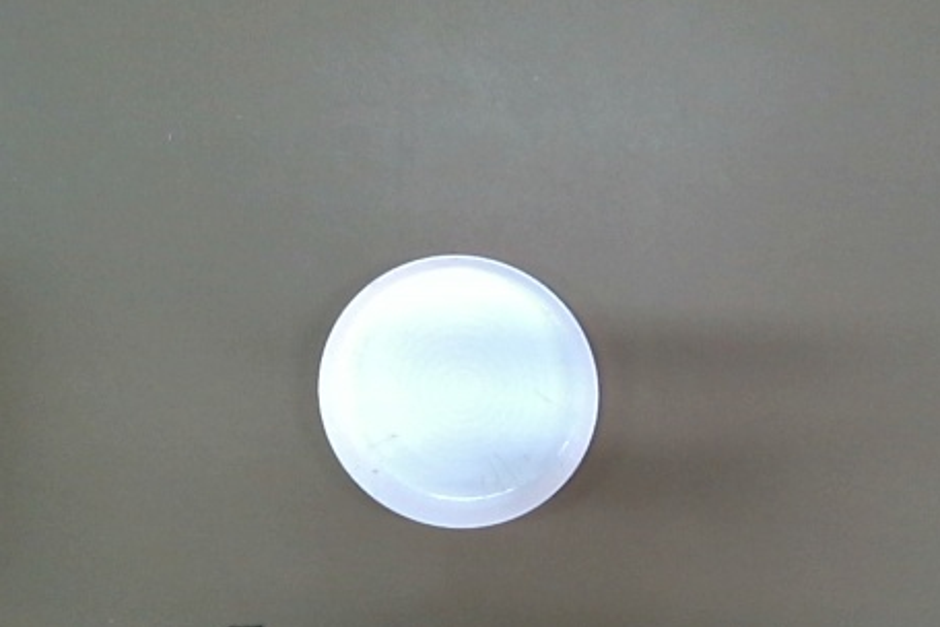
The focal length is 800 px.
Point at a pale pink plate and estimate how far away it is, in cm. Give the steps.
Pixel: (458, 390)
Opposite edges: (318, 392), (598, 392)
Size in the image = 598 - 318 = 280 px
Real size ≈ 18.5 cm
Distance = focal length × real size / size in the image = 800 × 18.5 / 280 = 52.9 cm
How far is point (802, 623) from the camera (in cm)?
56.6
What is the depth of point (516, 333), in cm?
52.7
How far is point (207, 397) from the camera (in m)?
0.544
